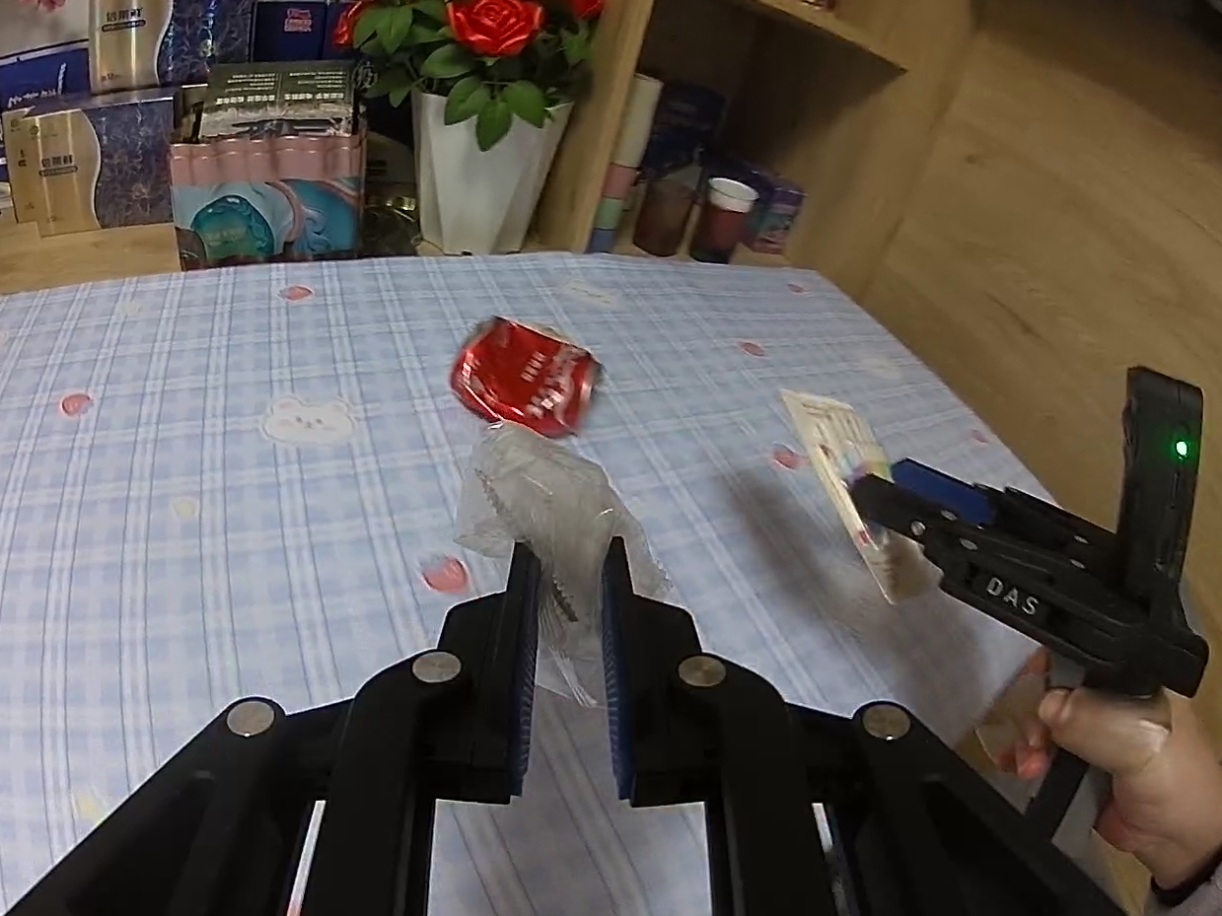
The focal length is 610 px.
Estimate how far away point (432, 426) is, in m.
0.418
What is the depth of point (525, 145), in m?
0.584
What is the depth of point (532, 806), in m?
0.236
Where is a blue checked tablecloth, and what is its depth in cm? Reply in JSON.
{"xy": [126, 511], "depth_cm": 29.5}
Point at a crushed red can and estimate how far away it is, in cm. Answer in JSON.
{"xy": [524, 380], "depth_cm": 42.9}
